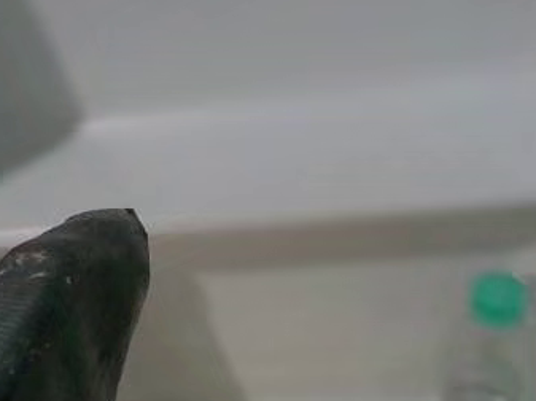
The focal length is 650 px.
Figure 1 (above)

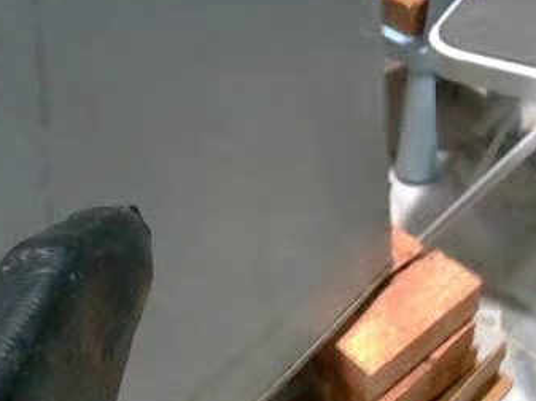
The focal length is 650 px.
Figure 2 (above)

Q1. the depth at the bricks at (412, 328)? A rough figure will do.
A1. 77 centimetres

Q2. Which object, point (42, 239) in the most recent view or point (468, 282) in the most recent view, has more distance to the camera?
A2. Point (468, 282) in the most recent view

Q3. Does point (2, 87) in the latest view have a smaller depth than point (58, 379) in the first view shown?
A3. Nope

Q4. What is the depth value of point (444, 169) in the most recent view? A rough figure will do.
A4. 125 centimetres

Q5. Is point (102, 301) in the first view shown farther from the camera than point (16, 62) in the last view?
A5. Nope

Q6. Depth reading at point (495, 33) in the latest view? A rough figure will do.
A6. 83 centimetres

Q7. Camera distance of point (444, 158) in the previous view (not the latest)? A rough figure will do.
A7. 26 centimetres

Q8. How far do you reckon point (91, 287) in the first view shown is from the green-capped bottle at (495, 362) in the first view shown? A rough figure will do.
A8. 33 centimetres

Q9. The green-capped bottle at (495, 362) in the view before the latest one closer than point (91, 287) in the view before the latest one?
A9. Nope

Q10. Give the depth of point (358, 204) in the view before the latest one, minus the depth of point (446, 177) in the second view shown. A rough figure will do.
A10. -97 centimetres

